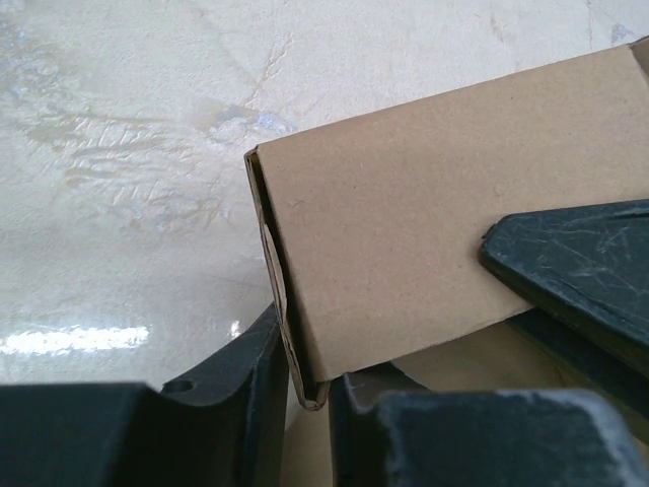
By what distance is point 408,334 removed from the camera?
3.21 inches

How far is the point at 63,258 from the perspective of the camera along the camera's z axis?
168 mm

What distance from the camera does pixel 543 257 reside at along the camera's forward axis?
8.3cm

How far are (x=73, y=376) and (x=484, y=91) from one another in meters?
0.18

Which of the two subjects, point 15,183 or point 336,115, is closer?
point 15,183

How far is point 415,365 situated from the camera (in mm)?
181

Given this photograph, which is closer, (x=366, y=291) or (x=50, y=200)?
(x=366, y=291)

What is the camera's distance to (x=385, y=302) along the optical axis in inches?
3.31

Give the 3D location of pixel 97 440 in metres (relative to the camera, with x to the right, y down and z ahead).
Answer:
(-0.018, 0.015, 0.031)

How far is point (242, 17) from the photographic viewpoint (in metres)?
0.23

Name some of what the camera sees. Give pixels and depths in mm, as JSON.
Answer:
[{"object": "box", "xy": [427, 233], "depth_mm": 89}]

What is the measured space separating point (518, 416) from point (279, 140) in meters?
0.09

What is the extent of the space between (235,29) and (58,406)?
0.24 meters

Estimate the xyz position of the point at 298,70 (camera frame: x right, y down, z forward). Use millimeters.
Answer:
(-19, -103, 229)

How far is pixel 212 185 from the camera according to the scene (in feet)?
0.64

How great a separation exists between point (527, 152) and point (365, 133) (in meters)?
0.04

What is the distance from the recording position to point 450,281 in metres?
0.09
